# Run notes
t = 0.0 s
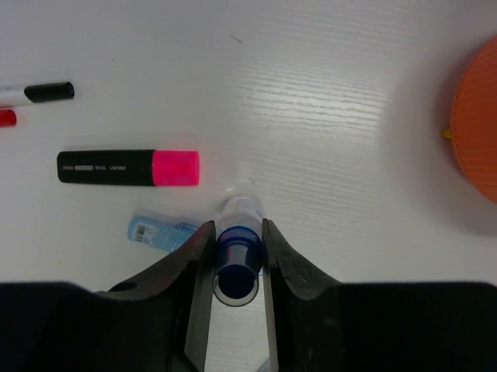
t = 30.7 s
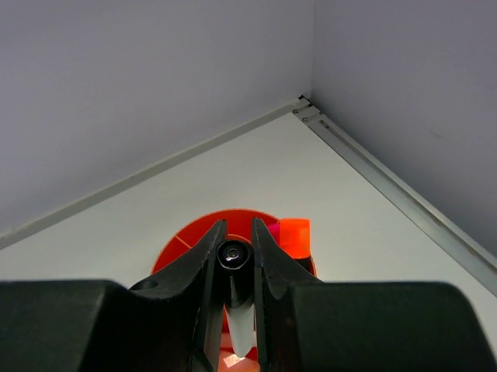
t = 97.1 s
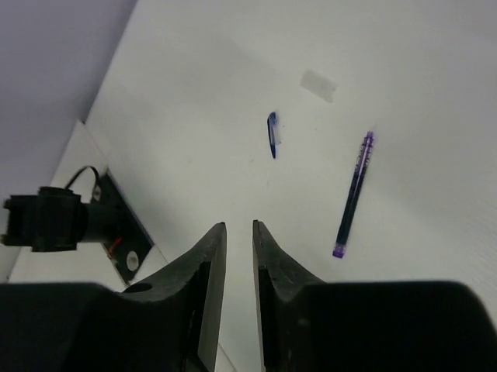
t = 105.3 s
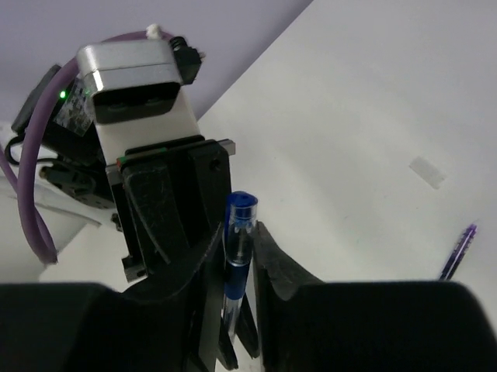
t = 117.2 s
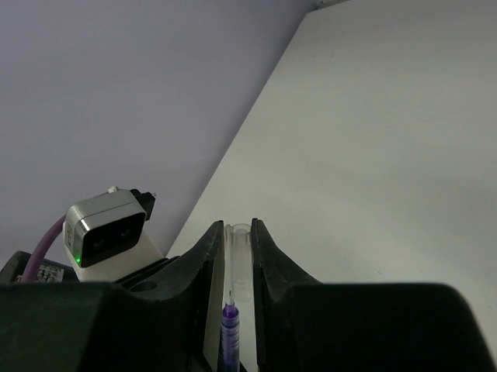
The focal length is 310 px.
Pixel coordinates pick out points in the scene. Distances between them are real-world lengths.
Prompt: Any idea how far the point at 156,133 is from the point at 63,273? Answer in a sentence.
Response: The Euclidean distance from the point at 156,133 to the point at 63,273 measures 46.4 cm.

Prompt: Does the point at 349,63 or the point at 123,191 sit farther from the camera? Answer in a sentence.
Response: As for the point at 349,63 and the point at 123,191, the farther away is the point at 349,63.

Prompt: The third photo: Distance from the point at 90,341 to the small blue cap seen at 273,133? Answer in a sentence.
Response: A string stretched from the small blue cap seen at 273,133 to the point at 90,341 would measure 31.7 cm.

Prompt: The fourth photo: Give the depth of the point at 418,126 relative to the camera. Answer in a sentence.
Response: Looking through the camera, the point at 418,126 is about 37.9 cm away.

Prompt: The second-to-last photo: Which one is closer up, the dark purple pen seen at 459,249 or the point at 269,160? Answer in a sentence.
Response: Depth-wise, of the dark purple pen seen at 459,249 and the point at 269,160, the nearer is the dark purple pen seen at 459,249.

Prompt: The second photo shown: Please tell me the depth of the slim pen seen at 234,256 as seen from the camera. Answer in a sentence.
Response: Along the camera's viewing axis, the slim pen seen at 234,256 is 10.9 cm out.

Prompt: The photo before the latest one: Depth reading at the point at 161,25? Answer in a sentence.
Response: In camera coordinates, the point at 161,25 has a depth of 57.9 cm.

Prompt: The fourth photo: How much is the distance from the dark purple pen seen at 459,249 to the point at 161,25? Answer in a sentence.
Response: The Euclidean distance from the dark purple pen seen at 459,249 to the point at 161,25 measures 59.8 cm.

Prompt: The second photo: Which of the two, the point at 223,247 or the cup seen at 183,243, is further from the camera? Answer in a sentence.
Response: Of the point at 223,247 and the cup seen at 183,243, the one sitting further away is the cup seen at 183,243.

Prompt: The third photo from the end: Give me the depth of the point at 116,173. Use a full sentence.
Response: The camera's distance to the point at 116,173 comes out to 53.2 cm.

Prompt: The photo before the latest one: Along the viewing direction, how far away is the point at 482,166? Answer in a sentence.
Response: Seen from the camera, the point at 482,166 lies at a depth of 31.9 cm.

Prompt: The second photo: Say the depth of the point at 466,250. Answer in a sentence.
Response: The distance from the camera to the point at 466,250 is 35.9 cm.

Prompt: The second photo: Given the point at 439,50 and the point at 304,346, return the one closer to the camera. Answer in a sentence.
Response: Between the point at 439,50 and the point at 304,346, the one more in the foreground is the point at 304,346.

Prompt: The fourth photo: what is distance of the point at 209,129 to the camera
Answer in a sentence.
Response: The distance between the lens and the point at 209,129 is 65.6 cm.

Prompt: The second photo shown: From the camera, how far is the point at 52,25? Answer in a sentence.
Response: The distance from the camera to the point at 52,25 is 32.2 cm.

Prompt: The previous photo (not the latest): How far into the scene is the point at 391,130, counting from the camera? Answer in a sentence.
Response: From where the picture was taken, the point at 391,130 is about 39.9 cm away.

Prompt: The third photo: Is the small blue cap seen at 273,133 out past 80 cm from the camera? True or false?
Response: false

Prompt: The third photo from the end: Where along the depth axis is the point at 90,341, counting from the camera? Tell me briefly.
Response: The point at 90,341 is at a depth of 3.1 cm.

